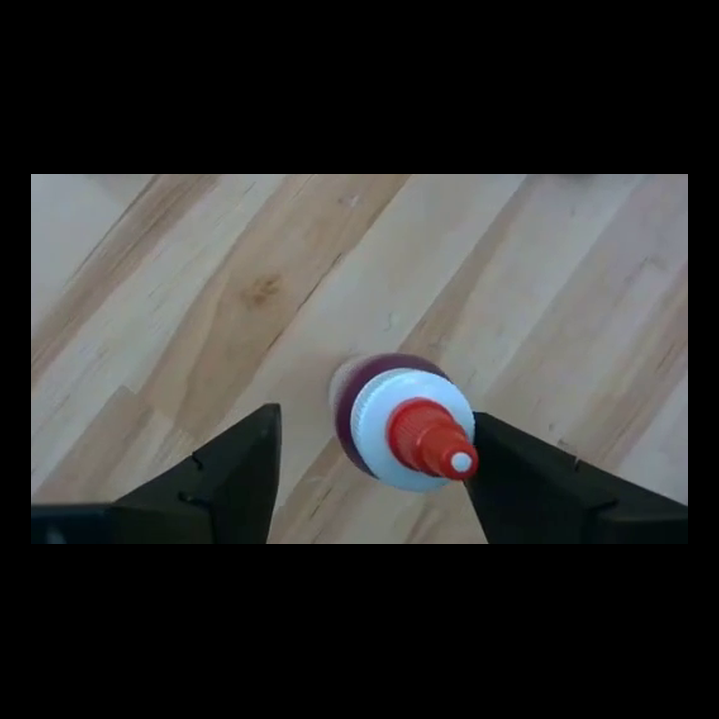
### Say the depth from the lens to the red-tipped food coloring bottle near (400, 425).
About 8.7 cm.

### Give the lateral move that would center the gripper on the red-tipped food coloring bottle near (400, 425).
0.3 cm to the right.

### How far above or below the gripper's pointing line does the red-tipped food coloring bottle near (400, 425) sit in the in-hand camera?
1.1 cm up.

